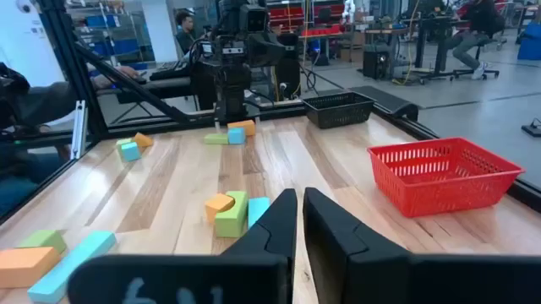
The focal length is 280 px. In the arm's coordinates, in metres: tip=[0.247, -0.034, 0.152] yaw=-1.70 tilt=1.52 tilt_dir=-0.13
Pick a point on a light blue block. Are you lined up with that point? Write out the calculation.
Light blue block: at (47, 290)
Going straight down, the gripper lands: below the image
Offset right in the image ~ -0.244 m
Offset up in the image ~ 0.100 m
Image right, in the arm's axes = (cos(yaw), sin(yaw)) = (cos(-1.70), sin(-1.70)) = (-0.129, -0.992)
Image up, in the arm's axes = (-sin(yaw), cos(yaw)) = (0.992, -0.129)
Move = offset right * image right + offset up * image up = -0.244 * (-0.129, -0.992) + 0.100 * (0.992, -0.129) = (0.131, 0.229) m
Goal = tip + move = (0.247, -0.034) + (0.131, 0.229) = (0.378, 0.195) m
Distance to move = sqrt(0.131**2 + 0.229**2) = 0.264 m
Lined up (within 0.02 m)? 0.264 >= 0.02, so no
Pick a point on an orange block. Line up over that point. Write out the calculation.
Orange block: at (221, 203)
Going straight down, the gripper lands: below the image
Offset right in the image ~ -0.084 m
Offset up in the image ~ 0.196 m
Image right, in the arm's axes = (cos(yaw), sin(yaw)) = (cos(-1.70), sin(-1.70)) = (-0.129, -0.992)
Image up, in the arm's axes = (-sin(yaw), cos(yaw)) = (0.992, -0.129)
Move = offset right * image right + offset up * image up = -0.084 * (-0.129, -0.992) + 0.196 * (0.992, -0.129) = (0.205, 0.058) m
Goal = tip + move = (0.247, -0.034) + (0.205, 0.058) = (0.452, 0.024) m
Distance to move = sqrt(0.205**2 + 0.058**2) = 0.213 m
Lined up already (within 0.02 m)? 0.213 >= 0.02, so no
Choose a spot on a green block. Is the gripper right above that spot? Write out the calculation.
Green block: at (230, 219)
Going straight down, the gripper lands: below the image
Offset right in the image ~ -0.071 m
Offset up in the image ~ 0.177 m
Image right, in the arm's axes = (cos(yaw), sin(yaw)) = (cos(-1.70), sin(-1.70)) = (-0.129, -0.992)
Image up, in the arm's axes = (-sin(yaw), cos(yaw)) = (0.992, -0.129)
Move = offset right * image right + offset up * image up = -0.071 * (-0.129, -0.992) + 0.177 * (0.992, -0.129) = (0.185, 0.048) m
Goal = tip + move = (0.247, -0.034) + (0.185, 0.048) = (0.432, 0.014) m
Distance to move = sqrt(0.185**2 + 0.048**2) = 0.191 m
Lined up (within 0.02 m)? 0.191 >= 0.02, so no
